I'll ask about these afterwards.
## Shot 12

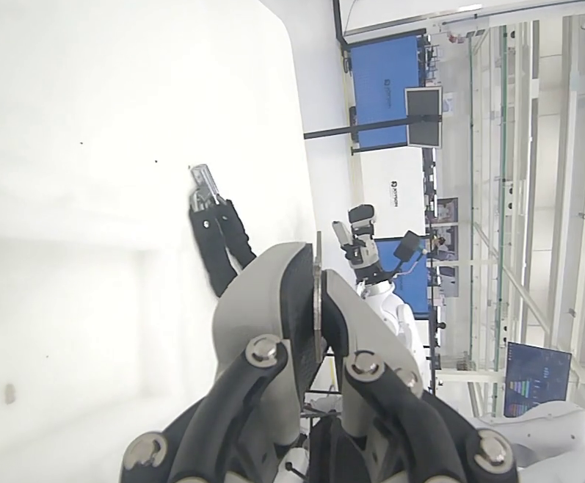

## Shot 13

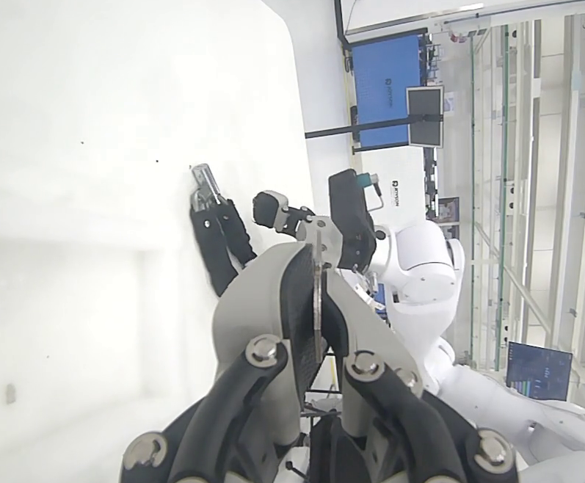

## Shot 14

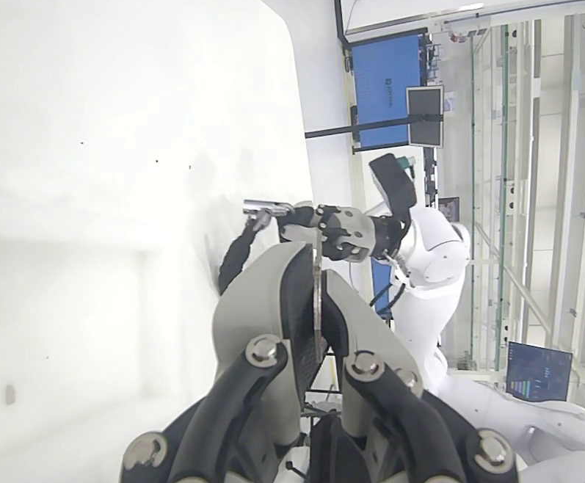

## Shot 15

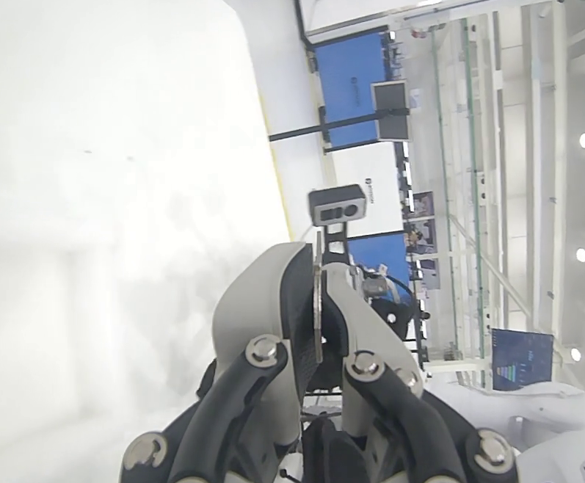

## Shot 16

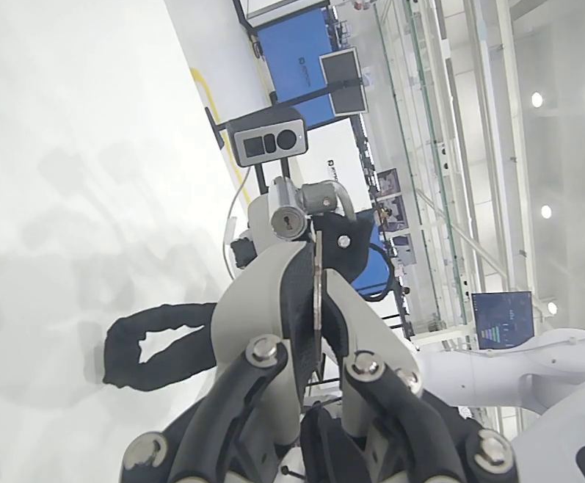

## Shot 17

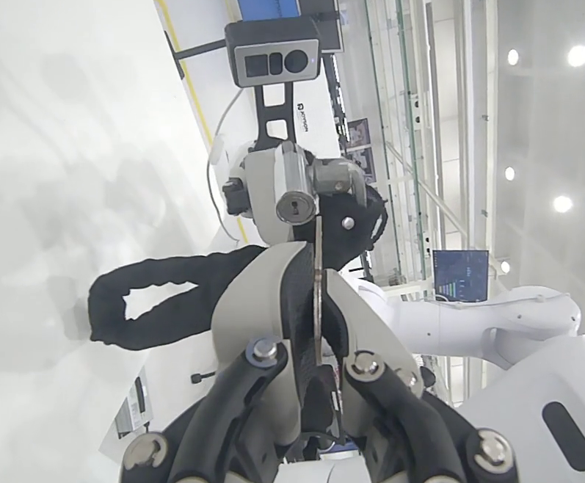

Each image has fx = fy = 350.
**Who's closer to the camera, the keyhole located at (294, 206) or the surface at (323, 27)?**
The keyhole located at (294, 206).

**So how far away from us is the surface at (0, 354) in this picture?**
~0.220 meters.

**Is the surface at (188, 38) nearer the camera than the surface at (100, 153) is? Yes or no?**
No.

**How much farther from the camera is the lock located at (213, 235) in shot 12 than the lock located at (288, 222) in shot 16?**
0.216 meters.

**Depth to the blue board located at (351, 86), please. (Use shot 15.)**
~3.938 meters.

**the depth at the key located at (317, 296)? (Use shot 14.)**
~0.119 meters.

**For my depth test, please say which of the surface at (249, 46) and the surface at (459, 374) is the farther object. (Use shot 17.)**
The surface at (459, 374).

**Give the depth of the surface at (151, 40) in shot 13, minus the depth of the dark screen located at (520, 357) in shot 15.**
-2.904 meters.

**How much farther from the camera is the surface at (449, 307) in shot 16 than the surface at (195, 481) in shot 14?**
5.160 meters.

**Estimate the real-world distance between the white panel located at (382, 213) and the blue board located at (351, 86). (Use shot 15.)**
~1.494 meters.

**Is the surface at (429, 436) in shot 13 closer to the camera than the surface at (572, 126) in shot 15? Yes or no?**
Yes.

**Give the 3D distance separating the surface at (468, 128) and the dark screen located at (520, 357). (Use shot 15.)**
~3.033 meters.

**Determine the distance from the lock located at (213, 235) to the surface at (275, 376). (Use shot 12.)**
~0.325 meters.

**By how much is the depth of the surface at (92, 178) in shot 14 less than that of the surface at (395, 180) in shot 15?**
3.939 meters.

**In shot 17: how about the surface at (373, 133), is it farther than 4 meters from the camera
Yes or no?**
Yes.

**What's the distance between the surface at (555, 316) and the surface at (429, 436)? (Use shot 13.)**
~5.279 meters.

